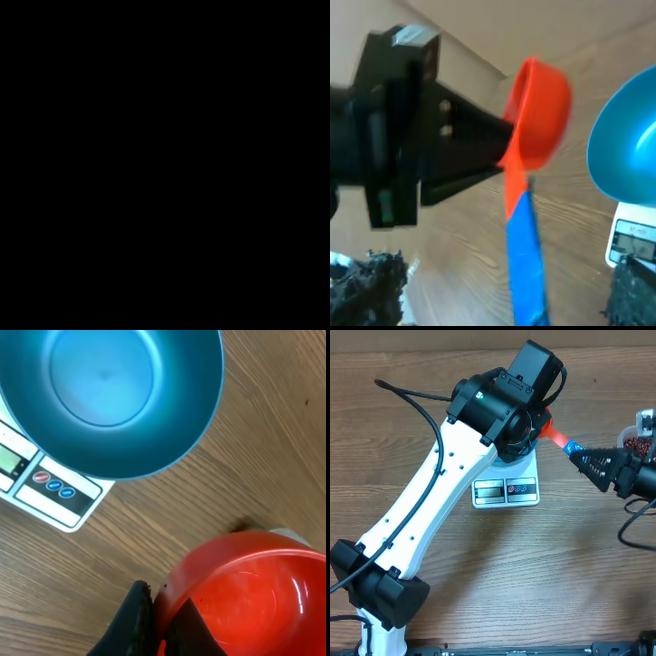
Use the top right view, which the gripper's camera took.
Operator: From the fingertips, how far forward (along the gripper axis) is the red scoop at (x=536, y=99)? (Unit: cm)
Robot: 6.9cm
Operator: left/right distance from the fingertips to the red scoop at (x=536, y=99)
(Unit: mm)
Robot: right 12mm
